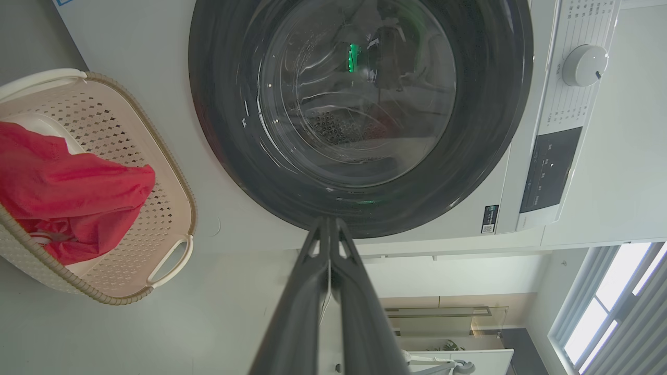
**Question:** Distance of the point at (462, 124) relative to the point at (410, 147)?
Options: 8.8 cm | 2.2 cm | 4.4 cm | 1.1 cm
**Answer:** 8.8 cm

**Question:** Of the two, the white dial near (585, 64) and the point at (138, 230), which is closest to the camera?
Options: the white dial near (585, 64) | the point at (138, 230)
**Answer:** the white dial near (585, 64)

**Question:** How far away from the viewer does the point at (616, 154) sit?
Options: 38.1 cm | 19.3 cm | 9.7 cm | 4.9 cm
**Answer:** 38.1 cm

**Question:** From the camera, how far is the point at (101, 329)?
Options: 41.4 cm | 24.7 cm | 14.7 cm | 69.5 cm
**Answer:** 41.4 cm

